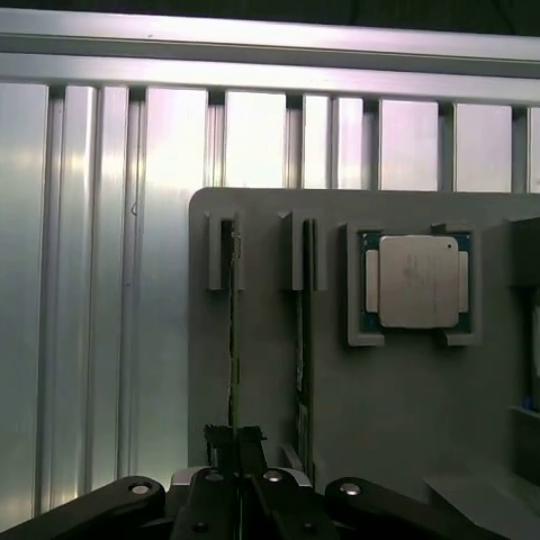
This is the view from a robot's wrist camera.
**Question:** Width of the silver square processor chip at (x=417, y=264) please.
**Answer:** That'd be about 37 mm.

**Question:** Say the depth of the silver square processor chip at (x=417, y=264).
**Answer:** It's about 203 mm away.

